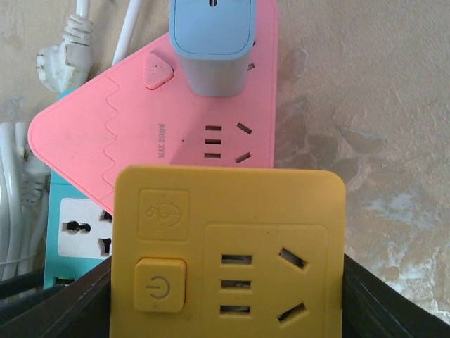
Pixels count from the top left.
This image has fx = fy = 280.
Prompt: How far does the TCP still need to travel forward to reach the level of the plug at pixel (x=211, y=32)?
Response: 0.9 in.

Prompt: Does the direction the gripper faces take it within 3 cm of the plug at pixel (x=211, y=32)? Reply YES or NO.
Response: NO.

